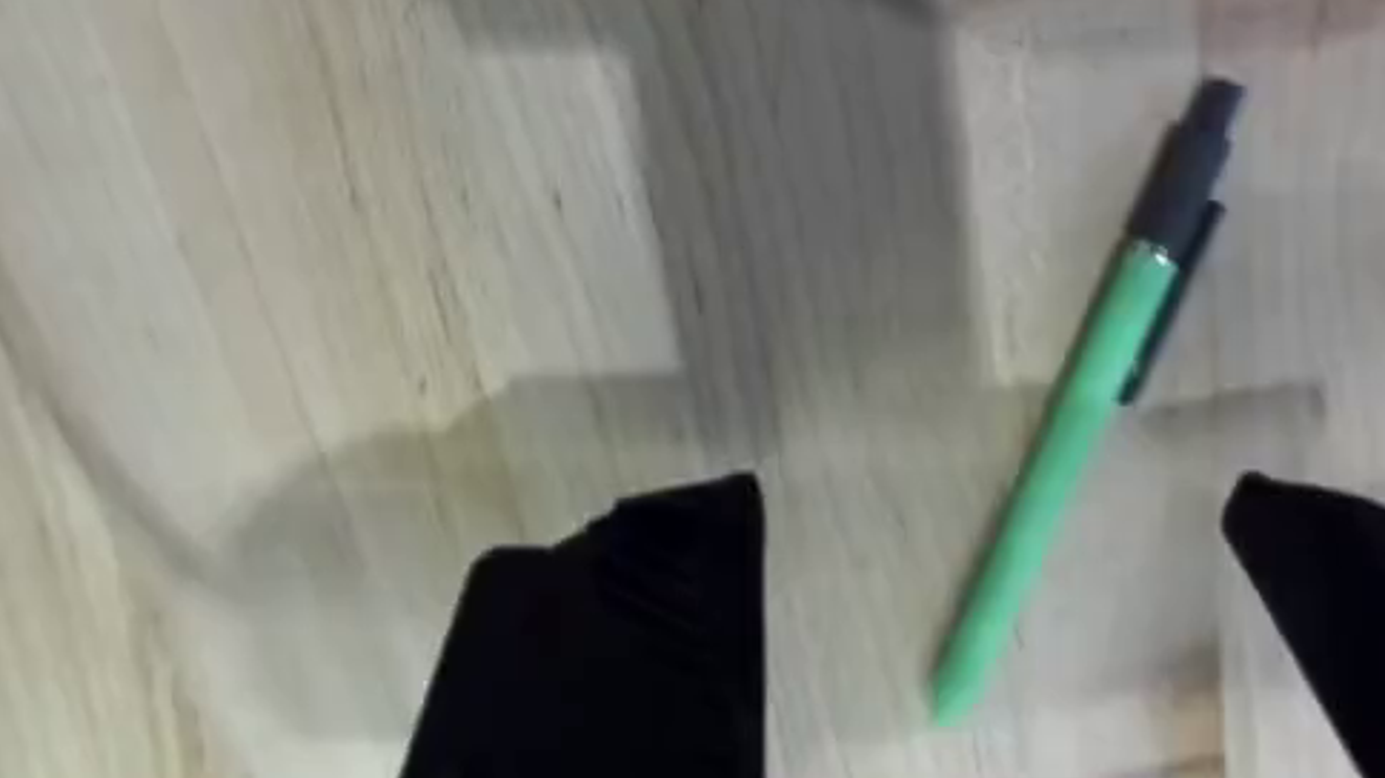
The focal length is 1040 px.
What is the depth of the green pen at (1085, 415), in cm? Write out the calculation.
Physical size ≈ 14.6 cm
Edge pixels: (947, 722), (1235, 83)
Size in the image = √((1235 − 947)² + (722 − 83)²) = 701 px
Depth = focal length × physical size ÷ size in the image = 1040 × 14.6 ÷ 701 = 21.7 cm
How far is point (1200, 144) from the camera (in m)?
0.197
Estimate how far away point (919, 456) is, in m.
0.221
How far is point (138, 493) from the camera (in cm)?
20.7
